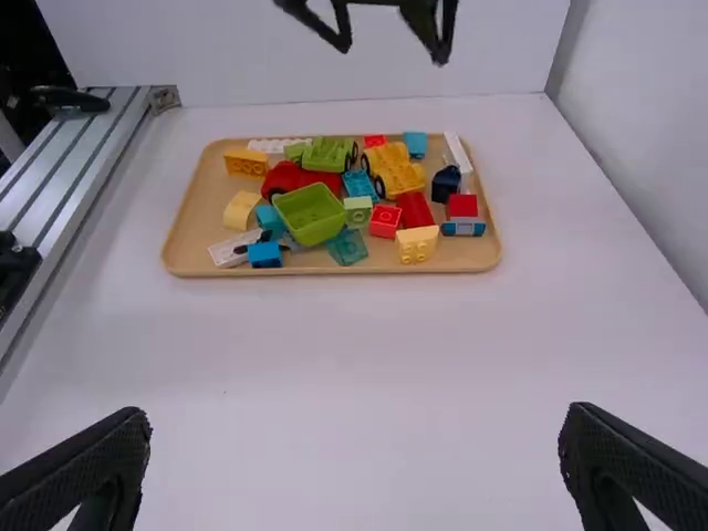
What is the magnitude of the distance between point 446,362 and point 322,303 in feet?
0.445

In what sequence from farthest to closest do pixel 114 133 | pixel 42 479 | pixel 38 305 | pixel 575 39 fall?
pixel 575 39 → pixel 114 133 → pixel 38 305 → pixel 42 479

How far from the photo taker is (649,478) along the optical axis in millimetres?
68

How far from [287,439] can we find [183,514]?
0.090 m

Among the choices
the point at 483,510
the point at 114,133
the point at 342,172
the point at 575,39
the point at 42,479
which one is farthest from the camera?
the point at 575,39

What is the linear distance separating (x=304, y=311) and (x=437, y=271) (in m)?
0.147

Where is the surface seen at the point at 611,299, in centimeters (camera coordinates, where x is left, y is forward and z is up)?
(-26.3, 44.4, -2.9)

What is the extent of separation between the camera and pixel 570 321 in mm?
426

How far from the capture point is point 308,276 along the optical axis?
0.469 metres

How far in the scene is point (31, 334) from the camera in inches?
16.46

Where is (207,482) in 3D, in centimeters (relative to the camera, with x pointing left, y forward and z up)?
(11.3, 32.9, -16.2)

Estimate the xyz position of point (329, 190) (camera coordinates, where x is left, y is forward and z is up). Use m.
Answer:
(0.029, 0.485, 0.089)

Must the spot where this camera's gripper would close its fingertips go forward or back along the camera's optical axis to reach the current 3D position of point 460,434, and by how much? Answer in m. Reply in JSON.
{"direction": "forward", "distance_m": 0.257}

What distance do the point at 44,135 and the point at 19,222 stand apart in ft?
0.643

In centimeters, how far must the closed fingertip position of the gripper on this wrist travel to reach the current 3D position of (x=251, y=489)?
27.7

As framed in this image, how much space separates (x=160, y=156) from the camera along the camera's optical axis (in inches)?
24.85

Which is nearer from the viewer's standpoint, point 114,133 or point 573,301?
point 573,301

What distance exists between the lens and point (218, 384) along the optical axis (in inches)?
15.16

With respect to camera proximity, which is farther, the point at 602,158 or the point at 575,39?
the point at 575,39

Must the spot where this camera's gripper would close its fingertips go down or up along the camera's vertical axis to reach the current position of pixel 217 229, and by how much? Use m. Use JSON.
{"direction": "up", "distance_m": 0.084}

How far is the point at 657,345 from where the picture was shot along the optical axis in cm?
40.5

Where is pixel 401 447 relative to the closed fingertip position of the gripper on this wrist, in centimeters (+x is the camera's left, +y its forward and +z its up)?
(-3.6, 25.0, -10.6)

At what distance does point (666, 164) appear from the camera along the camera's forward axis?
507 millimetres

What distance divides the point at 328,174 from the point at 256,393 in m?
0.291

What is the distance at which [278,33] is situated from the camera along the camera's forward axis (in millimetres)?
653

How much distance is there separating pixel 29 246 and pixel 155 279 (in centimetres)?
13.2

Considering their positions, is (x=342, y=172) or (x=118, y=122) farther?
(x=118, y=122)
